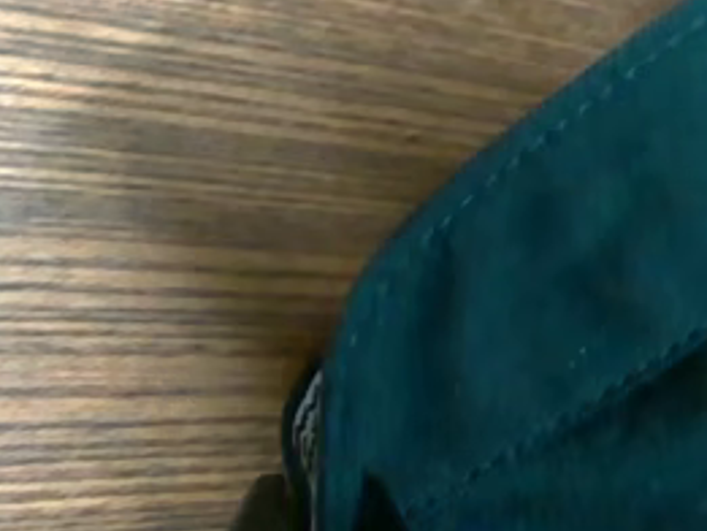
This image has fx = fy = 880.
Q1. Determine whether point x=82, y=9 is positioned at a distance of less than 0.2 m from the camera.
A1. yes

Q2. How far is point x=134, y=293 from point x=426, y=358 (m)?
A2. 0.039 m

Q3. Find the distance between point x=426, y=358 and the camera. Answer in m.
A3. 0.118 m

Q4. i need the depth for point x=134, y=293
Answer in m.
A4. 0.104 m

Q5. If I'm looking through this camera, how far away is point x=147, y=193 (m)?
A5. 0.104 m

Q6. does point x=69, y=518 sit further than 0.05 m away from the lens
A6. yes

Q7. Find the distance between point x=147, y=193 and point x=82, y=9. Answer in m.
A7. 0.023 m

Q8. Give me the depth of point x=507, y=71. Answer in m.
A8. 0.123 m

